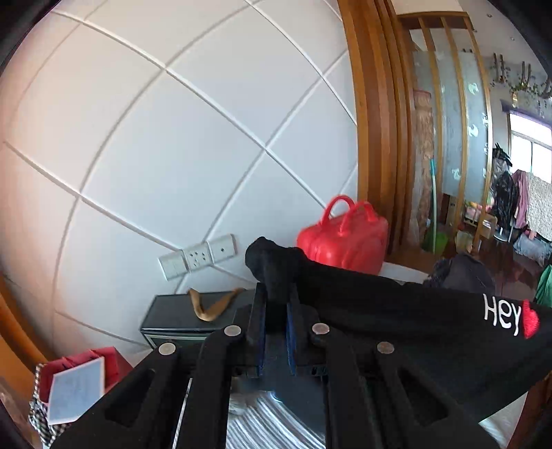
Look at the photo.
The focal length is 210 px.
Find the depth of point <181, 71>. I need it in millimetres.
About 396 millimeters from the camera.
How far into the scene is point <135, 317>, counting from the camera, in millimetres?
Approximately 558 millimeters.
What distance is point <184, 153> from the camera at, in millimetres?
Approximately 497 millimeters.
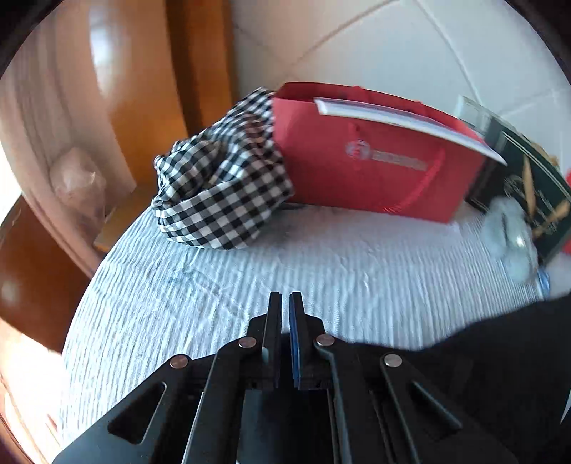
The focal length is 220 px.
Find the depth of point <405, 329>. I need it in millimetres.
About 182 millimeters from the camera.
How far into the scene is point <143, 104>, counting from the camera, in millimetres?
Approximately 408 millimeters.
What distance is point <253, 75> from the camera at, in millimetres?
Approximately 450 millimeters.
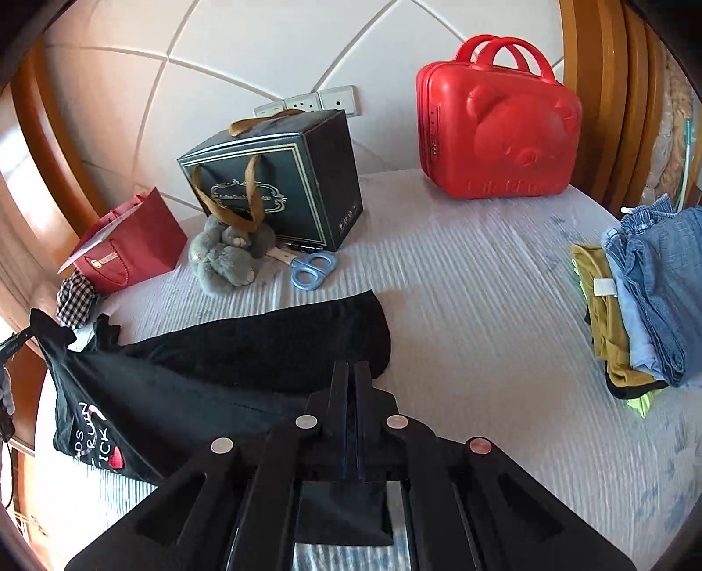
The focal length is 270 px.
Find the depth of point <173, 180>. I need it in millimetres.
About 631 millimeters from the camera.
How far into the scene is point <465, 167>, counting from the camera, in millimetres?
Approximately 336 millimeters.
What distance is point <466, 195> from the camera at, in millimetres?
Approximately 382 millimeters.
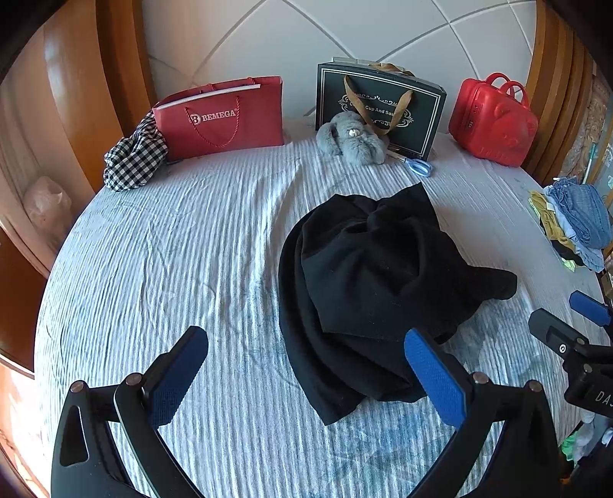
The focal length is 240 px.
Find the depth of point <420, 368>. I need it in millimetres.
About 88 millimeters from the camera.
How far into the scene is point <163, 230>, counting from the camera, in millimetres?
Approximately 314 millimeters.
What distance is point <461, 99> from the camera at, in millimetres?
Approximately 430 millimeters.
